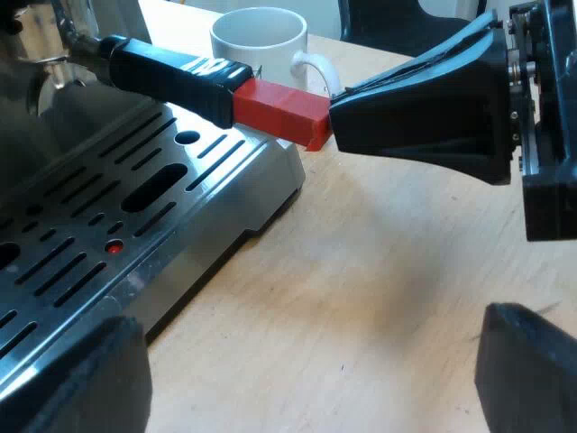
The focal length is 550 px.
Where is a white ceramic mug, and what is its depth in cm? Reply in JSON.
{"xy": [265, 38], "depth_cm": 49.5}
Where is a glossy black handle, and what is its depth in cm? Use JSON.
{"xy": [201, 85], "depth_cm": 25.3}
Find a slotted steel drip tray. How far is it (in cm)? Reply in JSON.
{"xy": [114, 234], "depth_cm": 33.1}
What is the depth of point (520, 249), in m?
0.39
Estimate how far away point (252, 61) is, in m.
0.43
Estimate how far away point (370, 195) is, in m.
0.44
